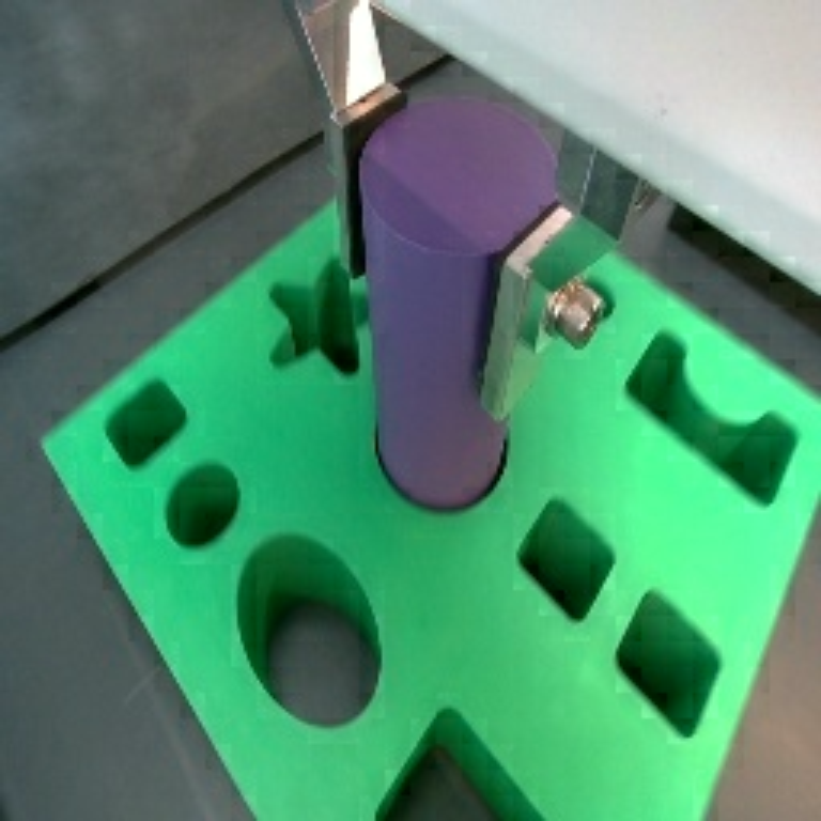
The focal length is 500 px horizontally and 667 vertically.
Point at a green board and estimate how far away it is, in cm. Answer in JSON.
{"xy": [585, 639], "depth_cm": 15.9}
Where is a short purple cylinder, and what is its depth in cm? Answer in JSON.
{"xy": [450, 187], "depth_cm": 12.5}
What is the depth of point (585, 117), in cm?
7.2
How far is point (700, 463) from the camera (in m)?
0.190
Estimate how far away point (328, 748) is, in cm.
14.4
